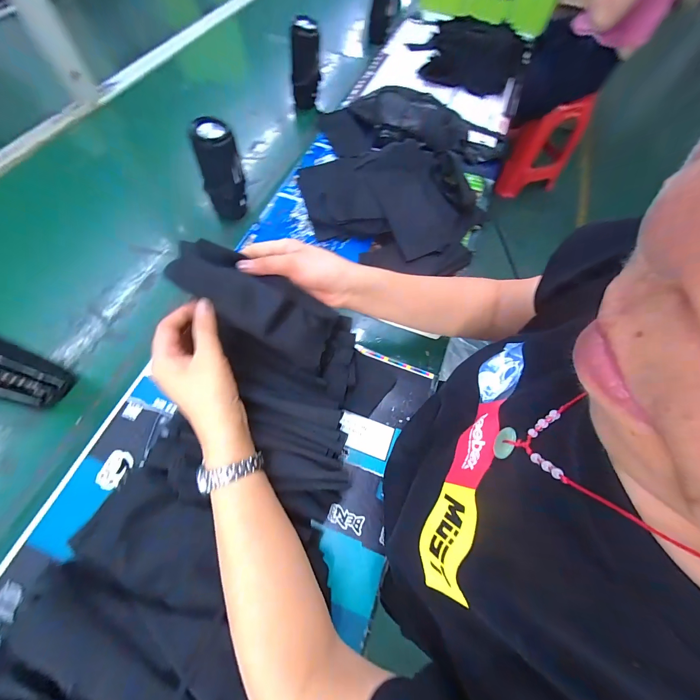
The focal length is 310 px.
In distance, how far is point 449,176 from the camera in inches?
21.46

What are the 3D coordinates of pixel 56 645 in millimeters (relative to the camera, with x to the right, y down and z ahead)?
(-223, 224, 233)

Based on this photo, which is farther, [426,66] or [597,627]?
[426,66]

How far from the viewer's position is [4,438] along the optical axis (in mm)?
368

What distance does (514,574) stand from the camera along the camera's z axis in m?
0.17

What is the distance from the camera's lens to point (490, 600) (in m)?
0.17

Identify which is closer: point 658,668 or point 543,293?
point 658,668

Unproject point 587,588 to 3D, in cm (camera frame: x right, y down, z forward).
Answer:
(10.4, 10.4, 13.4)

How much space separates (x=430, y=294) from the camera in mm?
372

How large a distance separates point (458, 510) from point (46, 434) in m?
0.48

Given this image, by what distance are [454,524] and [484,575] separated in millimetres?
34

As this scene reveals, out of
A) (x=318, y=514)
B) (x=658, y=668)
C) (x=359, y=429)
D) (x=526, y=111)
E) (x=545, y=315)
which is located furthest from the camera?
(x=526, y=111)

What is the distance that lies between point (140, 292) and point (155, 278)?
1.14 inches

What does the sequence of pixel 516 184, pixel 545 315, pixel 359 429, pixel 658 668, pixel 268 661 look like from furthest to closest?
pixel 516 184 → pixel 359 429 → pixel 545 315 → pixel 268 661 → pixel 658 668

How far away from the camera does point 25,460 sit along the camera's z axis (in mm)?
362

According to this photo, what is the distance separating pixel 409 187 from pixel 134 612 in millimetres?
602

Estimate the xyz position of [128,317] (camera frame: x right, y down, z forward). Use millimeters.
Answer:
(-332, -48, 461)

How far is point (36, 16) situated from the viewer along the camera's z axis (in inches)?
22.66

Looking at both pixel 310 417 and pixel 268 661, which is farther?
pixel 310 417

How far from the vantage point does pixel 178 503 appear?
285 mm

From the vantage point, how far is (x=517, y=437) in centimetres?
20.0

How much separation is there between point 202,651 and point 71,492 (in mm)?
238

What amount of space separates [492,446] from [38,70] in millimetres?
1382
